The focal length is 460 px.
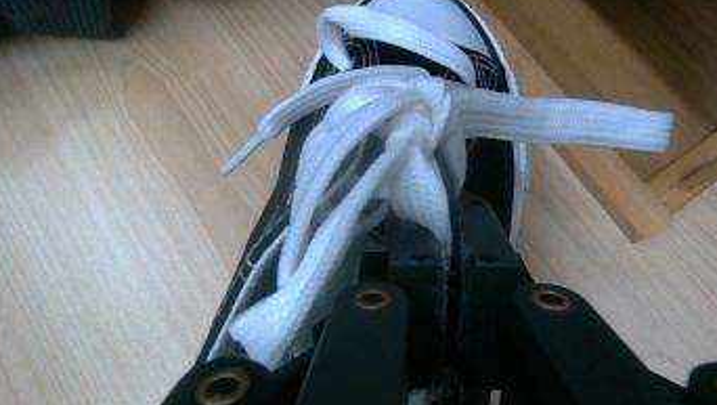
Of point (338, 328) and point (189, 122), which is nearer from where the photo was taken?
point (338, 328)

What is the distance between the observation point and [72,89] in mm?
247

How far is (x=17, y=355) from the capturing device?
20.4 cm

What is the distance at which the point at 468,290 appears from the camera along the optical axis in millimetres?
78

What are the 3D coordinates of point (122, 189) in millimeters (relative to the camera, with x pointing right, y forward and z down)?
(-113, 227, -6)

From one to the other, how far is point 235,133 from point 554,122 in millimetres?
172

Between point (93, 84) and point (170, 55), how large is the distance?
42 millimetres

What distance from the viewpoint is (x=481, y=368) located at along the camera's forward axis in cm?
7.9

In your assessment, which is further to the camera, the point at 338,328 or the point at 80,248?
the point at 80,248

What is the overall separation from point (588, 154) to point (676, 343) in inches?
3.88

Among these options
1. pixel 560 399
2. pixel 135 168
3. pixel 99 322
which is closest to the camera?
pixel 560 399

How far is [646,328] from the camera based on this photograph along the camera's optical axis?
0.672 feet

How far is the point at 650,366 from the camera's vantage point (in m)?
0.20

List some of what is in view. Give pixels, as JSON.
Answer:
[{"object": "sneaker", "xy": [407, 19]}]

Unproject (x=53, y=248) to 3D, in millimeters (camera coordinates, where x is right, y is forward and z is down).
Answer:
(-140, 219, 21)

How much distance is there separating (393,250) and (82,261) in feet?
0.62

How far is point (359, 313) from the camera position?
70 millimetres

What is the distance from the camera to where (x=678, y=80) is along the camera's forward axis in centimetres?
24.2
